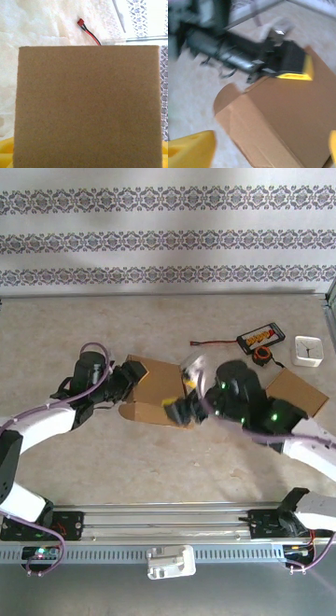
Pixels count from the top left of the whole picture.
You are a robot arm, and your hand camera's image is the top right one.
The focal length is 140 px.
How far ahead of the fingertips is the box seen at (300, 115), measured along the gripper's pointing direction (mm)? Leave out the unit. 94
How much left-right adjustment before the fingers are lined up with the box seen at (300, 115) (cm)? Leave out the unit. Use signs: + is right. 4.1
